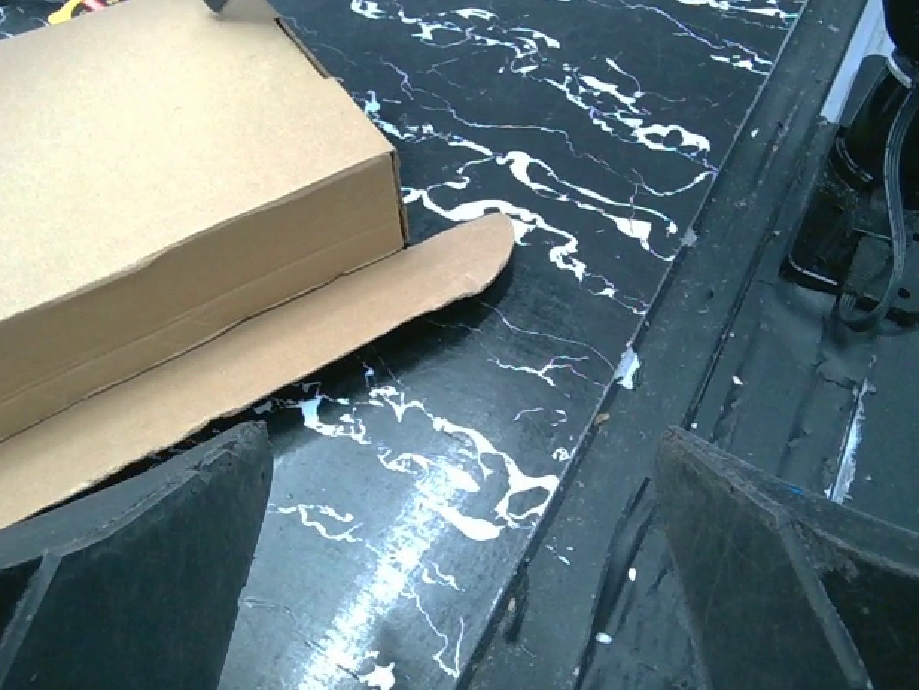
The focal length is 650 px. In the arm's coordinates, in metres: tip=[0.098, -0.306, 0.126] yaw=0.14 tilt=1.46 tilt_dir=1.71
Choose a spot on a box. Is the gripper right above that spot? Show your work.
Box: pixel (125, 175)
Spot straight below the gripper: (462, 575)
Error right in the picture ≈ -0.142 m
Error up in the picture ≈ 0.146 m
Picture right, in the arm's axes = (cos(yaw), sin(yaw)) = (cos(0.14), sin(0.14)) = (0.990, 0.140)
Picture up, in the arm's axes = (-sin(yaw), cos(yaw)) = (-0.140, 0.990)
Move = error right × picture right + error up × picture up = -0.142 × (0.990, 0.140) + 0.146 × (-0.140, 0.990) = (-0.161, 0.125) m
Target = tip + move = (0.098, -0.306) + (-0.161, 0.125) = (-0.063, -0.181) m
Distance to move = √((-0.161)² + 0.125²) = 0.204 m
Lined up (within 0.02 m)? 0.204 ≥ 0.02, so no
